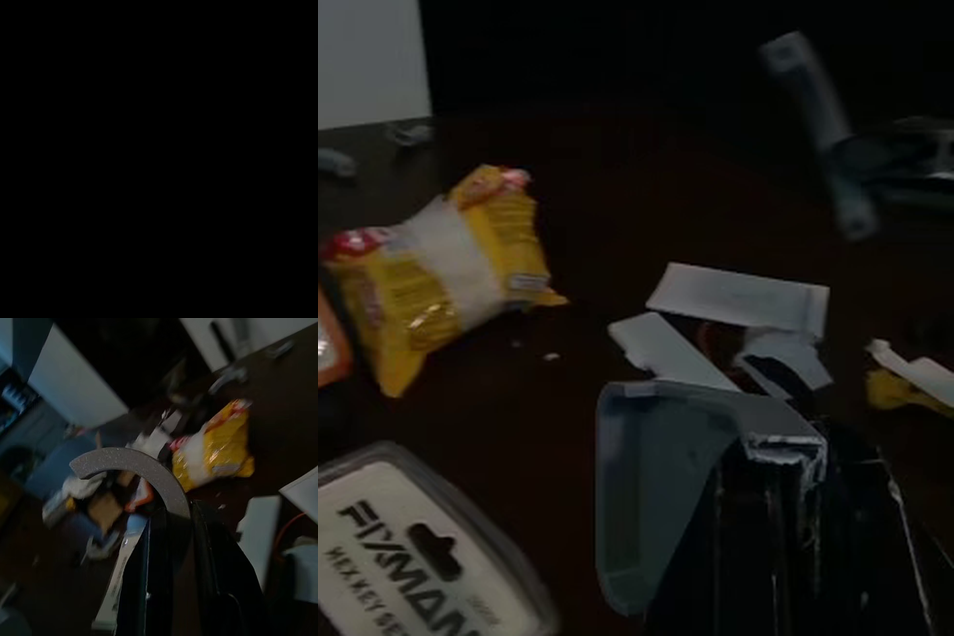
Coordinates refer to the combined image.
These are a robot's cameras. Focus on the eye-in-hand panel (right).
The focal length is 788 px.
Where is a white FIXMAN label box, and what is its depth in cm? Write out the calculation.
Pixel: (406, 584)
Endpoints: (334, 627), (476, 510)
Apparent size = √((476 − 334)² + (627 − 510)²) = 184 px
Physical size ≈ 5.7 cm
Distance = focal length × physical size ÷ apparent size = 788 × 5.7 ÷ 184 = 24.4 cm
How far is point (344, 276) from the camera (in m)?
0.346
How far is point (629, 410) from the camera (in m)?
0.145
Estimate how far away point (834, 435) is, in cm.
9.6
